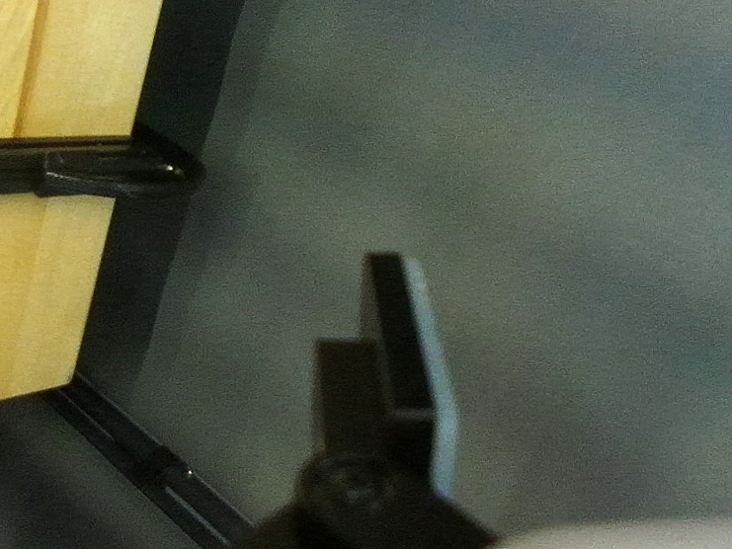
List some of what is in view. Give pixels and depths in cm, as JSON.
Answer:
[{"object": "dark curtain", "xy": [701, 123], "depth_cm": 51.6}]

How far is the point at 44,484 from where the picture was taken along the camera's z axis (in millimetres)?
733

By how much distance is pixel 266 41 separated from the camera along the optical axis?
2.151ft

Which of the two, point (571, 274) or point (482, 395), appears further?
point (482, 395)

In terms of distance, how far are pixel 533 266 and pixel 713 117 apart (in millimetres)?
120

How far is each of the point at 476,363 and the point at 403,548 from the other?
502 mm

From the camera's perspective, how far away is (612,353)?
555 mm

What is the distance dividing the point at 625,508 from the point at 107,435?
385 mm

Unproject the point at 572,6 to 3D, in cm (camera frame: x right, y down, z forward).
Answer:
(10.5, -13.8, 54.6)

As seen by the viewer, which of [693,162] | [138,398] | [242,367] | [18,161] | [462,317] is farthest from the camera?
[138,398]

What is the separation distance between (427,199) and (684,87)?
0.509ft

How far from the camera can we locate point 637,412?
552 millimetres

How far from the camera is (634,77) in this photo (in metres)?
0.53

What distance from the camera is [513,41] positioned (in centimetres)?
56.5

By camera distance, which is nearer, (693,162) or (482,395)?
(693,162)

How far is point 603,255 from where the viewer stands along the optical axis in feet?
1.81

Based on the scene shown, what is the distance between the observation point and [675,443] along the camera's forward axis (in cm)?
54.2

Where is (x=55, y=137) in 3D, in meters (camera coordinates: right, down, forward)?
(-0.150, -0.066, 0.490)
